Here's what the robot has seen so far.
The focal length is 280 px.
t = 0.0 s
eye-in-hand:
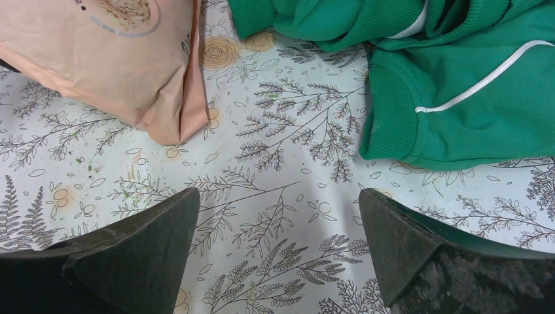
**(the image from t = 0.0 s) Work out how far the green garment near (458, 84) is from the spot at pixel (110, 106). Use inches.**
Around 8.9 inches.

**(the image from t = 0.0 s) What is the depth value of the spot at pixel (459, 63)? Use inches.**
Looks like 7.1 inches.

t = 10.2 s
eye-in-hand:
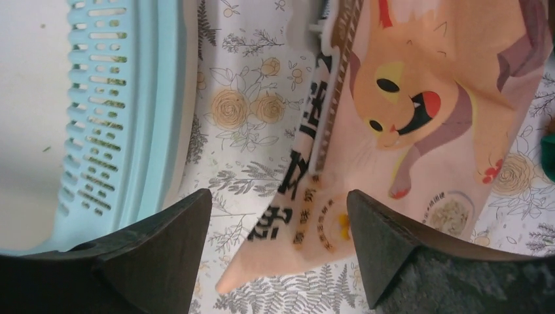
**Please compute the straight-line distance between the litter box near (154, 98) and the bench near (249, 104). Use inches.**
About 4.1 inches, straight-line.

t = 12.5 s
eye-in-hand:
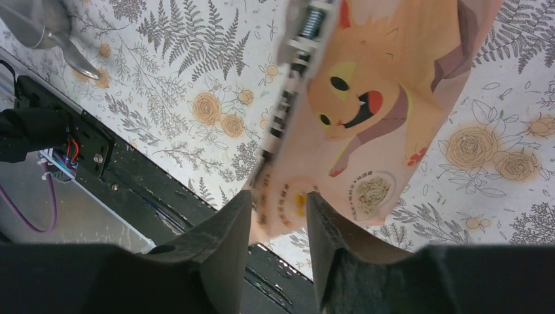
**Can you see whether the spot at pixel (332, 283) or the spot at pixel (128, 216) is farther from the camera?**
It's the spot at pixel (128, 216).

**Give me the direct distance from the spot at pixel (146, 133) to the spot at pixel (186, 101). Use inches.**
Best guess: 3.3 inches.

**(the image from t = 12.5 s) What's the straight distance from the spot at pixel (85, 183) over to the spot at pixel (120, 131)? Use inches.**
Roughly 5.0 inches.

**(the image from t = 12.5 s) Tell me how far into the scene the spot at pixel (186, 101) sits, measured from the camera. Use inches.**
Maybe 14.1 inches.

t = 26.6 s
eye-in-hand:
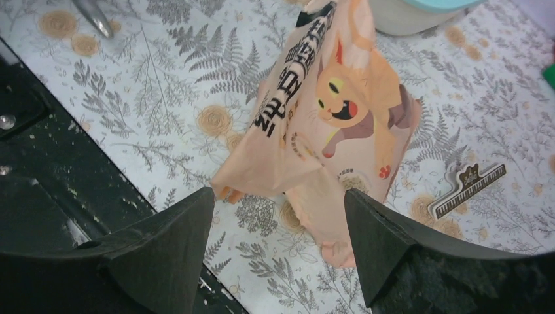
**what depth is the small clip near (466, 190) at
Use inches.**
The depth is 14.7 inches.

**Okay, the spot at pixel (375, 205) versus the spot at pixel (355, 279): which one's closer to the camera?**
It's the spot at pixel (375, 205).

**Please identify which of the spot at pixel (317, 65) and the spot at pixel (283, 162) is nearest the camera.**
The spot at pixel (283, 162) is the nearer one.

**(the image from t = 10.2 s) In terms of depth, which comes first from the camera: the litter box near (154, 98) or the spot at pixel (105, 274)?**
The spot at pixel (105, 274) is closest.

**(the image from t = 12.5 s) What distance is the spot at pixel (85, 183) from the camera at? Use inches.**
I'd estimate 18.0 inches.

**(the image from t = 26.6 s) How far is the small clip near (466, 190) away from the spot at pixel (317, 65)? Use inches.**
Looks like 10.8 inches.

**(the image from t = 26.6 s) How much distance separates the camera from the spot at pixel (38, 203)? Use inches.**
10.6 inches from the camera.

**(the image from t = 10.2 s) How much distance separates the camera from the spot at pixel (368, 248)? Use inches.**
About 4.5 inches from the camera.

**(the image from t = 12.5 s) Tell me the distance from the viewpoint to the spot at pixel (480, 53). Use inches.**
I'd estimate 9.7 inches.

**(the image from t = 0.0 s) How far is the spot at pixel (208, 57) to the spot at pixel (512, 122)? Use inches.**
The distance is about 9.0 inches.

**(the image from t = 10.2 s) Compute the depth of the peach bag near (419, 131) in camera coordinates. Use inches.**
It's roughly 6.6 inches from the lens.

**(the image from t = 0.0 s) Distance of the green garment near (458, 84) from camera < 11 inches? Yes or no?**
Yes.

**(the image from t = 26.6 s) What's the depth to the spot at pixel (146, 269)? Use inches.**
It's roughly 3.0 inches from the lens.

